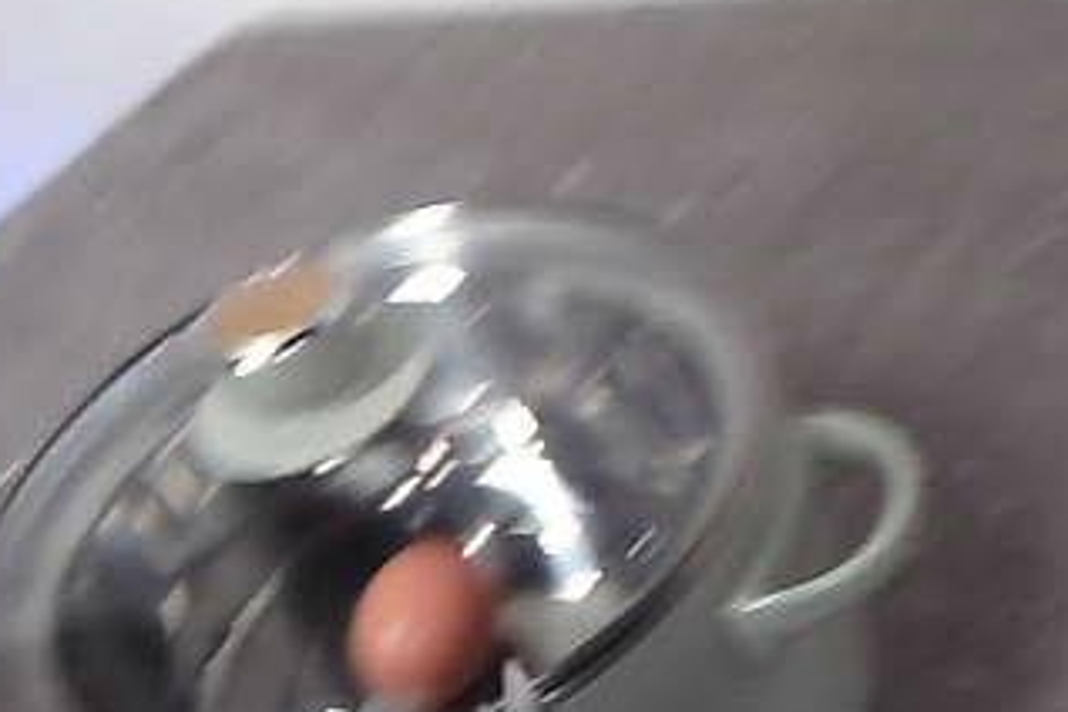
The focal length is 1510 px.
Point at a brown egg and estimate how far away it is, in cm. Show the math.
Position in the image: (428, 612)
Endpoints: (364, 686), (478, 572)
Apparent span = sqrt((478 - 364)^2 + (686 - 572)^2) = 161 px
Physical span: about 5.0 cm
Distance from the camera = focal length * physical span / apparent span = 1510 * 5.0 / 161 = 46.9 cm
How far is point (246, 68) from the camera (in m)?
1.06
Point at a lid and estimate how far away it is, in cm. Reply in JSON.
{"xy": [525, 391], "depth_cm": 51.0}
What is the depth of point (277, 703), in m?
0.52
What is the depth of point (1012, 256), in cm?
61.4
